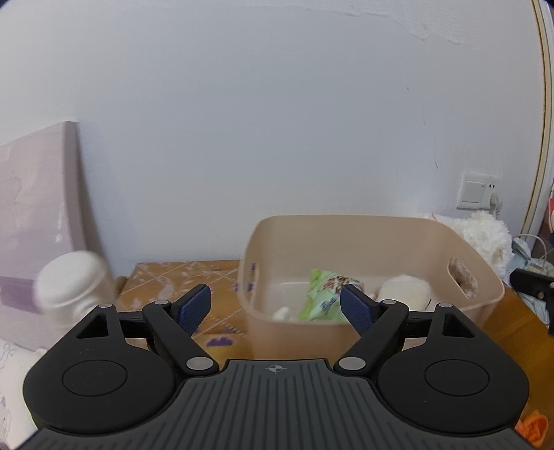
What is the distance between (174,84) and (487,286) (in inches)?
20.31

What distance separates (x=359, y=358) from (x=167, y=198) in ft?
1.385

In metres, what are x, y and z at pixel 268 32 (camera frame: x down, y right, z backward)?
(-0.302, -0.014, -0.312)

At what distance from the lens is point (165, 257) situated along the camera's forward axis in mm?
465

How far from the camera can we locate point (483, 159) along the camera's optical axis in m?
0.437

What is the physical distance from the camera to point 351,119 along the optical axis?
0.387 m

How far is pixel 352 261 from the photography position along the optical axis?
38.4cm

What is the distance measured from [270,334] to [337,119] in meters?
0.340

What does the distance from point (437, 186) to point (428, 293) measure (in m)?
0.265

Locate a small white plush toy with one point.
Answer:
[405, 290]

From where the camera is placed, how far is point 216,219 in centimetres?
44.2

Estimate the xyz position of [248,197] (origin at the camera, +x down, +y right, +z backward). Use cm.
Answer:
(-5.3, -4.9, -43.1)

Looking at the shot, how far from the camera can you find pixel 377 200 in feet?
1.495

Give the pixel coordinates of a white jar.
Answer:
(74, 283)

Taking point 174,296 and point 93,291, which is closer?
point 93,291

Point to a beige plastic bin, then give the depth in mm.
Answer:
(364, 228), 362 mm

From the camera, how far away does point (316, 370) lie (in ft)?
0.194

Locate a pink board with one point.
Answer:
(35, 207)

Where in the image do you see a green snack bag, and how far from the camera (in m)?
(323, 294), 0.278 m

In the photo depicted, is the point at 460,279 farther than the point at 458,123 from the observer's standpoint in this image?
No

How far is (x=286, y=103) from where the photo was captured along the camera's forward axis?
368 mm

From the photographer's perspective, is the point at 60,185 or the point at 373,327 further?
the point at 60,185
